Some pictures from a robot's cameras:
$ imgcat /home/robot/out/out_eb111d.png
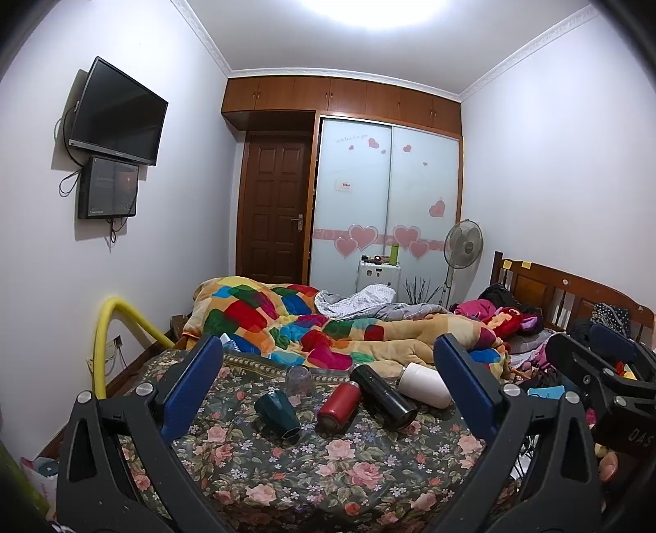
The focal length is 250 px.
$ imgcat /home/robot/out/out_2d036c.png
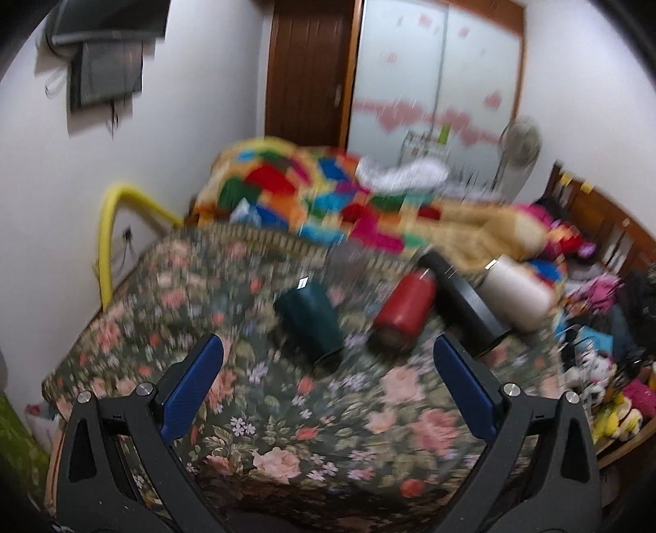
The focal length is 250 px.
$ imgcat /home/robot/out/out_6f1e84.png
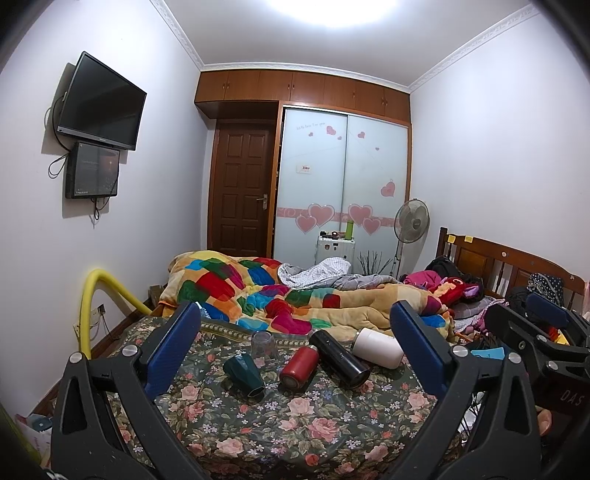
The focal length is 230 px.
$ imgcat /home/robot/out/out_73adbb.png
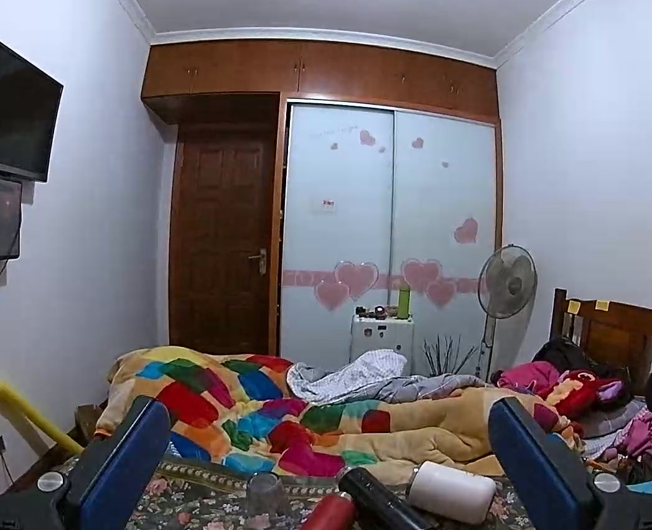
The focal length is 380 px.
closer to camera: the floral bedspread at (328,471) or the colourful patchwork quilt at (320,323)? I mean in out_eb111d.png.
the floral bedspread

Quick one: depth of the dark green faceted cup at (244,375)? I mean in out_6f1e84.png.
0.401 m

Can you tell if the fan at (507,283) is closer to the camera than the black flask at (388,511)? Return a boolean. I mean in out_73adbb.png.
false

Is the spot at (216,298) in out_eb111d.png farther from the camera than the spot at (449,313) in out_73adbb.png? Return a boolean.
false

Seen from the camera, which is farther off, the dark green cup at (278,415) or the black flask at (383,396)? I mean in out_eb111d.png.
the black flask

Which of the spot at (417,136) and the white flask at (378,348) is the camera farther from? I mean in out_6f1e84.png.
the spot at (417,136)

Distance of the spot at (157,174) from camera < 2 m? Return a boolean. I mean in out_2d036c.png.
true

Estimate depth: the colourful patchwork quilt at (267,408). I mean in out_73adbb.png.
1.103 m

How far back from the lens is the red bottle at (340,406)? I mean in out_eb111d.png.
0.441 m

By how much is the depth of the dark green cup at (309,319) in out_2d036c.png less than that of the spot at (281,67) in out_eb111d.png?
1.694 m

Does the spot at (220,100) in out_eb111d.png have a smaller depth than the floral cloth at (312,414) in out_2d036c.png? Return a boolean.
false

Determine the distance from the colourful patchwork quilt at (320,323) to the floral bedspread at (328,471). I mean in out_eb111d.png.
0.768 m

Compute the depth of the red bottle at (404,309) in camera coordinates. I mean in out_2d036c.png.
0.299 m

